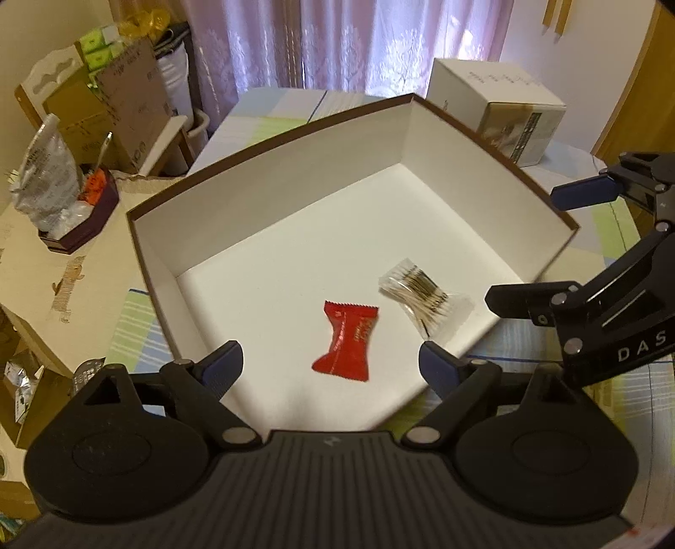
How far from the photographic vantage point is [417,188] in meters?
0.398

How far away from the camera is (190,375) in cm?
8.4

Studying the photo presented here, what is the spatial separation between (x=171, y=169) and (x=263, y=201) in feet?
3.784

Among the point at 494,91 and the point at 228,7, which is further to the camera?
the point at 228,7

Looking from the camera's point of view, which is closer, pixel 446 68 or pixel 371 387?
pixel 371 387

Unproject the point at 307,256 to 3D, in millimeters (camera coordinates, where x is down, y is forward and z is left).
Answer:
(-13, 343, 28)

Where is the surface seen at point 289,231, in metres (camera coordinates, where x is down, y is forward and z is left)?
(-0.043, 0.361, 0.051)

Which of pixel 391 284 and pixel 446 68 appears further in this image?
pixel 446 68

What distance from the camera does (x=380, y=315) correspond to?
31.0cm

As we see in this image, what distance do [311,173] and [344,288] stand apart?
0.132 metres

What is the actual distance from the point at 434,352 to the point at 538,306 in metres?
0.054

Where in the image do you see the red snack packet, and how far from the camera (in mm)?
(347, 340), 281 mm

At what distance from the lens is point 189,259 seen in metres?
0.319

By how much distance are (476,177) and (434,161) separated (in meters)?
0.065

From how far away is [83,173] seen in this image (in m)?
0.742

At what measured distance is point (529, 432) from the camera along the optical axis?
0.053 metres

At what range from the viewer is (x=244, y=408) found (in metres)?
0.261

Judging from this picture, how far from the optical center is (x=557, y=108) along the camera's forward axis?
33.2 cm
